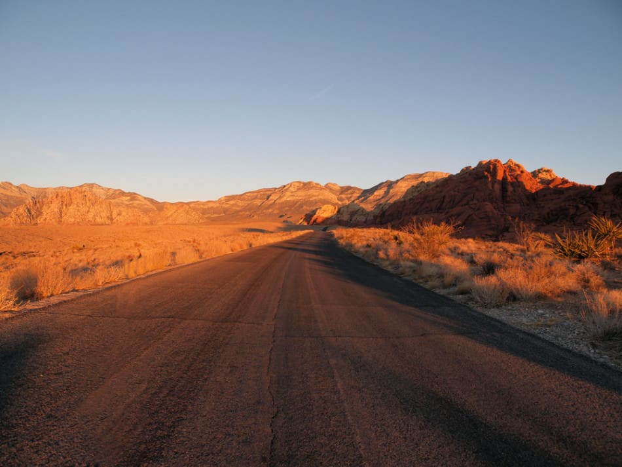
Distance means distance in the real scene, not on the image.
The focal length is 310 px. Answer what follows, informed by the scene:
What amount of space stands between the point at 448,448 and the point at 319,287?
777 cm

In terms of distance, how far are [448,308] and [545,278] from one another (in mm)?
3197

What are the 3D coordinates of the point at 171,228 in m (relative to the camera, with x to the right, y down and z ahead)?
(-26.38, -0.87, 58.94)

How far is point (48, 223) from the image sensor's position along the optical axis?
62344mm

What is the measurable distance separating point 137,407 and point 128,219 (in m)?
88.8

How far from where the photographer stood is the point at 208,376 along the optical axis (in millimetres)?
3713

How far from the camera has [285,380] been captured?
370 centimetres

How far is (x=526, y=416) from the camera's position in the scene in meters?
3.07

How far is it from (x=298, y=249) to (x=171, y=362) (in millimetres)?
23454

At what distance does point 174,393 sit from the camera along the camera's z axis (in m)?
3.25

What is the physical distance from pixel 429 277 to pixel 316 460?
1079 cm

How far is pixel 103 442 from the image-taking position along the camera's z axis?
2.47 metres

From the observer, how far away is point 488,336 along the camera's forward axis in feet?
18.5

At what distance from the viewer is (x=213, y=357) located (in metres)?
4.28

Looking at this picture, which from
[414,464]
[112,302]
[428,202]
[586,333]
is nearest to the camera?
[414,464]

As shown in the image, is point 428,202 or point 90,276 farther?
point 428,202

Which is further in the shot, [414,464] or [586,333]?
[586,333]

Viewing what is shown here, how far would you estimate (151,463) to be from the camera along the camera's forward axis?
2.26 meters

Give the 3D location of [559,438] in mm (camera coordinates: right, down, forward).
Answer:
(2192, 1808, 2742)

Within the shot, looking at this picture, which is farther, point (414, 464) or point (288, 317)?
point (288, 317)

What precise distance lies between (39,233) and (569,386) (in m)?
51.7

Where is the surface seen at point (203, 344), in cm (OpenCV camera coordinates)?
(-163, 169, 471)

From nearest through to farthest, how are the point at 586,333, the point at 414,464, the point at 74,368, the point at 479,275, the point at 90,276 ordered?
1. the point at 414,464
2. the point at 74,368
3. the point at 586,333
4. the point at 90,276
5. the point at 479,275
